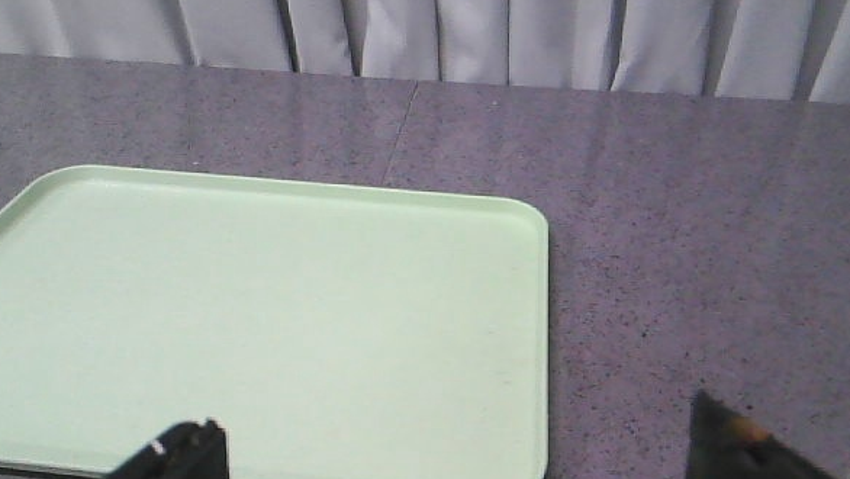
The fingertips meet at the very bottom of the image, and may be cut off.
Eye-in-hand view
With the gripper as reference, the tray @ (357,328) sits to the left.
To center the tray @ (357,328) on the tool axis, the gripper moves 5.2cm left and 10.7cm down.
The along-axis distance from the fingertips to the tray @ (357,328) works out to 28.2cm.
